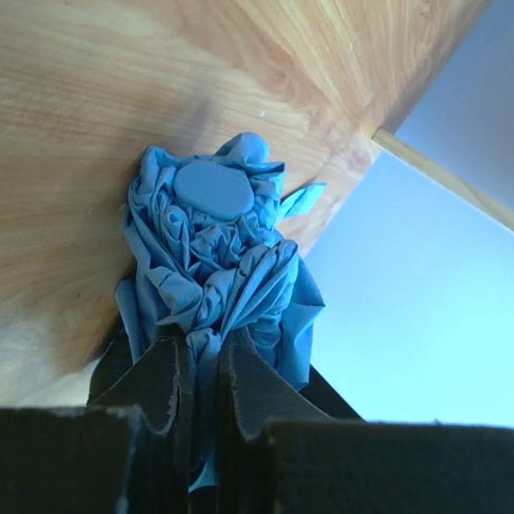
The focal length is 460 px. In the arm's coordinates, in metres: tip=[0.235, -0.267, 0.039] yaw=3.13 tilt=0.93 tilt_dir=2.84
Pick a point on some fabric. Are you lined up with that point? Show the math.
Fabric: at (223, 278)
Spot straight below the gripper: (125, 253)
Gap right in the picture ~ 0.002 m
Gap up in the picture ~ 0.033 m, after correcting for the viewing angle (in raw pixels, the point is below the landing spot)
Picture right, in the arm's axes = (cos(yaw), sin(yaw)) = (cos(3.13), sin(3.13)) = (-1.000, 0.012)
Picture up, in the arm's axes = (-sin(yaw), cos(yaw)) = (-0.012, -1.000)
Move = gap right * picture right + gap up * picture up = 0.002 * (-1.000, 0.012) + 0.033 * (-0.012, -1.000) = (-0.002, -0.033) m
Goal = tip + move = (0.235, -0.267) + (-0.002, -0.033) = (0.233, -0.300) m
Distance to move = sqrt((-0.002)**2 + (-0.033)**2) = 0.033 m
Lined up (within 0.02 m)? 0.033 >= 0.02, so no
